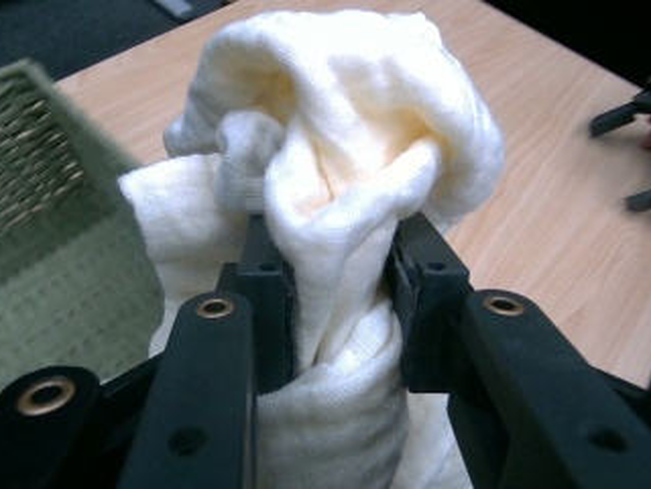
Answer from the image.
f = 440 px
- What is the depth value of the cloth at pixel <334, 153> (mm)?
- 92 mm.
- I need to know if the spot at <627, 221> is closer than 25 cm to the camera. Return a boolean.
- False
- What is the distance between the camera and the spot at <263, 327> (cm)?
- 8.3 cm.
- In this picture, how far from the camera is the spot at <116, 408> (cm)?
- 6.5 cm.
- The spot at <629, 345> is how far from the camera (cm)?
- 35.3 cm.
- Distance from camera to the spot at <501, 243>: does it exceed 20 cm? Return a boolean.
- True
